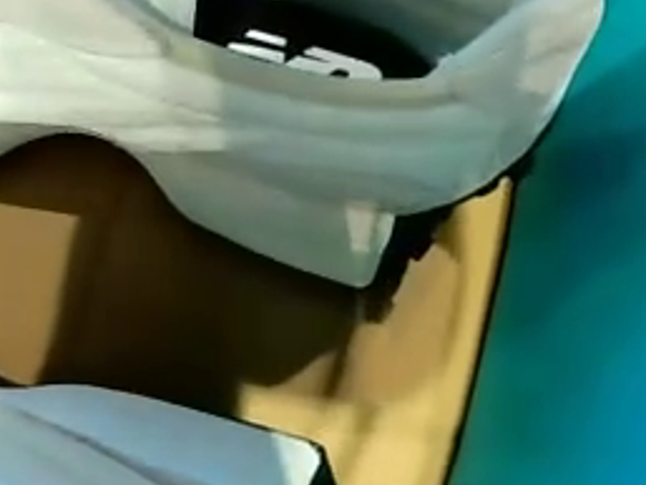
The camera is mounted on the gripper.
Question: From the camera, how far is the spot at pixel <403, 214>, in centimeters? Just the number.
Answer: 16.3

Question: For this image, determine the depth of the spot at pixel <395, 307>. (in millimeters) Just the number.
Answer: 197

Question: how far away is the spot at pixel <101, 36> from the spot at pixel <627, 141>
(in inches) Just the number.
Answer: 6.1

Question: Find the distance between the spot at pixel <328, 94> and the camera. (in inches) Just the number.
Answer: 4.3

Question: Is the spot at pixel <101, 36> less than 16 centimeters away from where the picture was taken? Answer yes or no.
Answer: yes

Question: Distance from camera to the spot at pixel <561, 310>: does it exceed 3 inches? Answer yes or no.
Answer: yes

